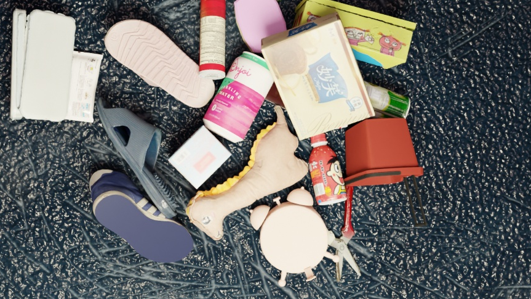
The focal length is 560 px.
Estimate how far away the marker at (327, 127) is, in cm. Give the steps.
Opposite edges: (295, 128), (356, 121)
Real size across the view ≈ 12.7 cm
Size in the image = √((356 - 295)² + (128 - 121)²) = 61 px
Depth = focal length · real size / size in the image = 560 · 12.7 / 61 = 116.6 cm
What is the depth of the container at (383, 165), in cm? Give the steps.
Opposite edges: (348, 128), (425, 225)
Real size across the view ≈ 23.8 cm
Size in the image = √((425 - 348)² + (225 - 128)²) = 124 px
Depth = focal length · real size / size in the image = 560 · 23.8 / 124 = 107.5 cm
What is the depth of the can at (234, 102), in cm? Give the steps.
Opposite edges: (261, 56), (219, 135)
Real size across the view ≈ 17.4 cm
Size in the image = √((261 - 219)² + (135 - 56)²) = 89 px
Depth = focal length · real size / size in the image = 560 · 17.4 / 89 = 109.5 cm
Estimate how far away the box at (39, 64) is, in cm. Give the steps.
Opposite edges: (44, 10), (40, 119)
Real size across the view ≈ 20.8 cm
Size in the image = √((44 - 40)² + (119 - 10)²) = 109 px
Depth = focal length · real size / size in the image = 560 · 20.8 / 109 = 106.9 cm
